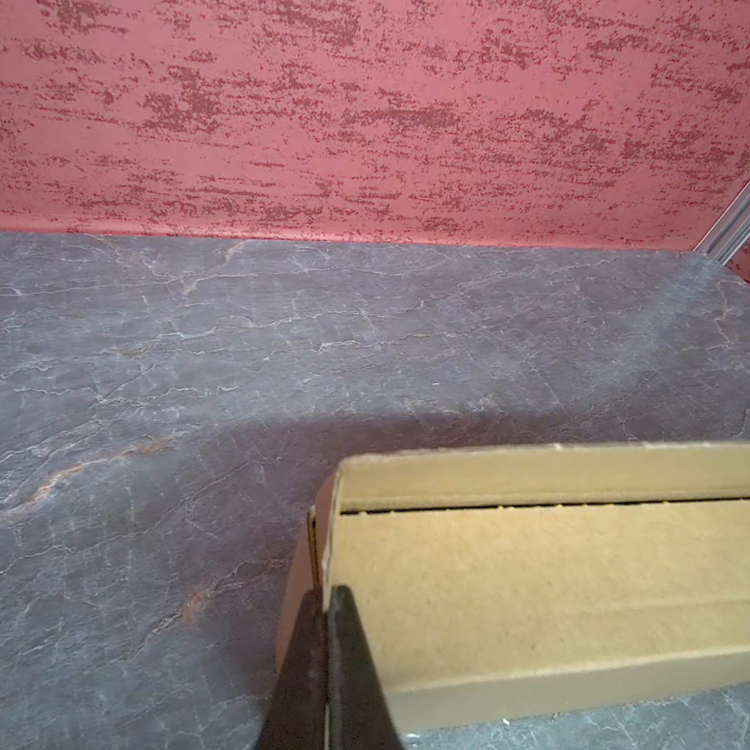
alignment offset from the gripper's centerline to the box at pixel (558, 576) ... Right 7.5 cm, down 2.7 cm.
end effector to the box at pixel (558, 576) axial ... 3.1 cm.
